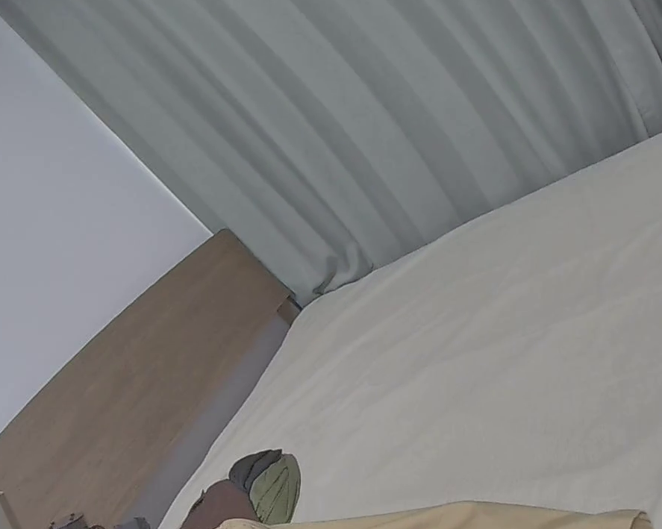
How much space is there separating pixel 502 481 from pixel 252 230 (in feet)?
4.33

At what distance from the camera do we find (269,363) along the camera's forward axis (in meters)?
1.44

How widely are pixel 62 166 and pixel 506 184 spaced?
1.55 metres

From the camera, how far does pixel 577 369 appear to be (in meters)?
0.43

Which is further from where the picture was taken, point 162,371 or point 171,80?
point 171,80

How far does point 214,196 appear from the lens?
1500mm

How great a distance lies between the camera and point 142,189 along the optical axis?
1524 mm

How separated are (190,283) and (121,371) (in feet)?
1.38

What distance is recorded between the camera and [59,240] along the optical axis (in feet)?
3.95

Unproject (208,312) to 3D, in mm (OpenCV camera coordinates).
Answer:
(-441, 162, 1358)

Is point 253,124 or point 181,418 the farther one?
point 253,124

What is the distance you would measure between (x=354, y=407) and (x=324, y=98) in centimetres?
93.3

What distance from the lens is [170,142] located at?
1448 millimetres

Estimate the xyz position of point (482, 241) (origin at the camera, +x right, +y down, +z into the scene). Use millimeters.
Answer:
(401, -74, 1013)

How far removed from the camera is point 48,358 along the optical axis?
100.7 cm

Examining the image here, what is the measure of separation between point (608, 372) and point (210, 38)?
142.3 centimetres

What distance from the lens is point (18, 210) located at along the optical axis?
114.7cm

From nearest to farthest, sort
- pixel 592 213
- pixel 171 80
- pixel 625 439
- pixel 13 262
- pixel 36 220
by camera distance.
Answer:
pixel 625 439 < pixel 592 213 < pixel 13 262 < pixel 36 220 < pixel 171 80

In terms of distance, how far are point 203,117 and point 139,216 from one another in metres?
0.44

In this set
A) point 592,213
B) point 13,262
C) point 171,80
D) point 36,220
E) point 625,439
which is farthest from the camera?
point 171,80

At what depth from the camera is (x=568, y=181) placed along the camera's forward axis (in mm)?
979

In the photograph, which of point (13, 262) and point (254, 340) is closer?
point (13, 262)

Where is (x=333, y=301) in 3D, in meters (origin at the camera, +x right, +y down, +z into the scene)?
(0.011, 0.133, 1.435)
